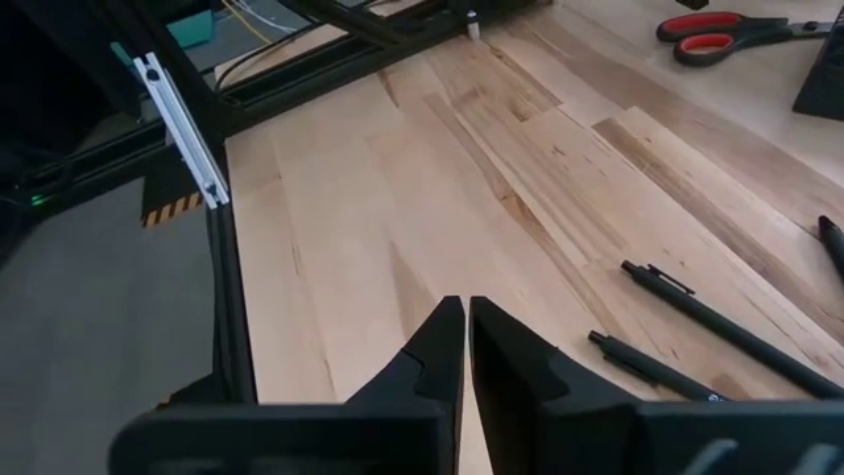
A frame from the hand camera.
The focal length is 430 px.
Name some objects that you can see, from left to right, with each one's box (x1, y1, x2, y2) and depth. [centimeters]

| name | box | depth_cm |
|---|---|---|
| black plastic part | [206, 206, 258, 404] | 30.1 |
| black pen | [588, 331, 729, 401] | 23.7 |
| black pen | [621, 261, 844, 398] | 25.0 |
| red and black scissors | [657, 12, 833, 67] | 38.1 |

